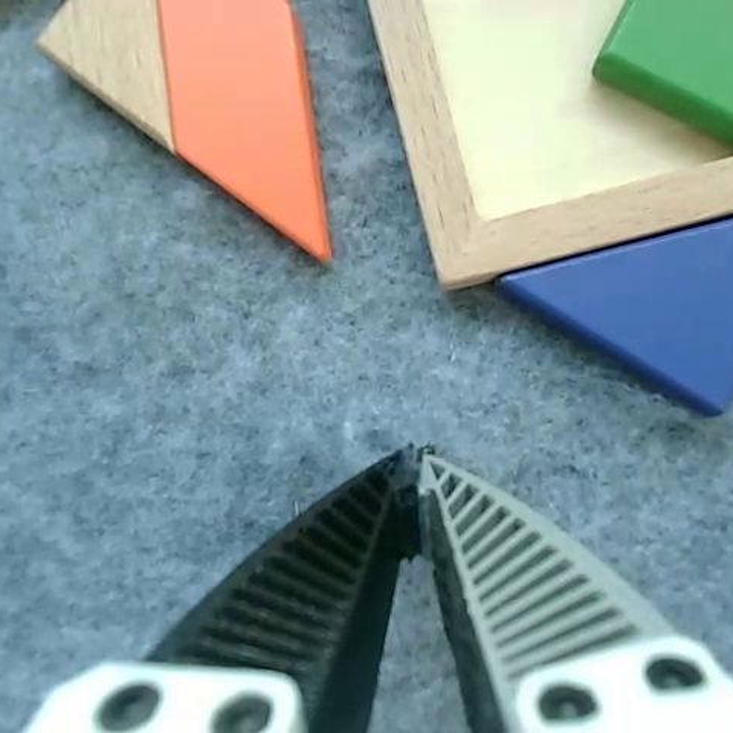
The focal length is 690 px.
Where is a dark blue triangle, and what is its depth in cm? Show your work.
Position in the image: (686, 304)
Endpoints: (671, 234), (716, 413)
Size in the image = sqrt((716 - 671)**2 + (413 - 234)**2) = 185 px
True size ~ 3.3 cm
Depth = focal length * true size / size in the image = 690 * 3.3 / 185 = 12.3 cm
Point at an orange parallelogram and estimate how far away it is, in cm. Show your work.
Position in the image: (245, 130)
Endpoints: (174, 139), (314, 121)
Size in the image = sqrt((314 - 174)**2 + (139 - 121)**2) = 141 px
True size ~ 2.6 cm
Depth = focal length * true size / size in the image = 690 * 2.6 / 141 = 12.7 cm
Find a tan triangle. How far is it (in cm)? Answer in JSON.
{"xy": [106, 41], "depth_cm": 12.9}
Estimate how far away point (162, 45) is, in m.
0.129
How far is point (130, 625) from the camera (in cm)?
13.2
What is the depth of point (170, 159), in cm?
13.6
